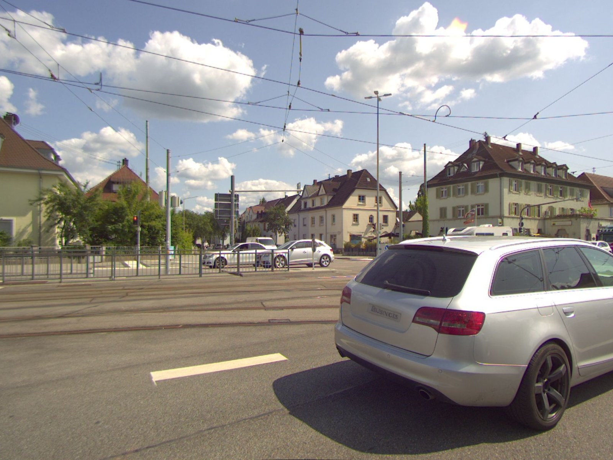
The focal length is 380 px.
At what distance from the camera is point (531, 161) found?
53999 mm

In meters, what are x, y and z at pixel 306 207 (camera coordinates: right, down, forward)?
(-0.04, -3.88, 69.22)

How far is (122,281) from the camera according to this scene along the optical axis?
11566 mm

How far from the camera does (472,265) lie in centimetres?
428

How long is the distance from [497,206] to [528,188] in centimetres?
677

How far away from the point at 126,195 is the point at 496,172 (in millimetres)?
43519

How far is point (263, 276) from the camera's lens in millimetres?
13380

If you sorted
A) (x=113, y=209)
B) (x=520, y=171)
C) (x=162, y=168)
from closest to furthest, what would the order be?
(x=162, y=168) → (x=113, y=209) → (x=520, y=171)

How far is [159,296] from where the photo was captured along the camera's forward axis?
8.64m

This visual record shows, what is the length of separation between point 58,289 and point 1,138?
2351cm

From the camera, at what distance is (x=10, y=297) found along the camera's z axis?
8537mm

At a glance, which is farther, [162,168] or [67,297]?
[162,168]

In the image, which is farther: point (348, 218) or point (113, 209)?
point (348, 218)

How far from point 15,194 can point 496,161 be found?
2050 inches

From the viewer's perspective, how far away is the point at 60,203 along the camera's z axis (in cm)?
2476

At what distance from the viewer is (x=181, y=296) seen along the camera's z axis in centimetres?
842

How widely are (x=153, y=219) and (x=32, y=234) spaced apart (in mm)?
8106

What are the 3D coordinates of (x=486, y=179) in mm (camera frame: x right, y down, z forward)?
(24108, -6493, 50573)

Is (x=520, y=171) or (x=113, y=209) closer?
(x=113, y=209)

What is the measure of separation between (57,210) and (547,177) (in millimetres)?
58943

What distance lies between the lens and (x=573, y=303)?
10.6 feet

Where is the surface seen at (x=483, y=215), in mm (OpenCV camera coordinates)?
(23788, -1893, 50830)

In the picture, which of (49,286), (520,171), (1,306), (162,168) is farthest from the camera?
(520,171)
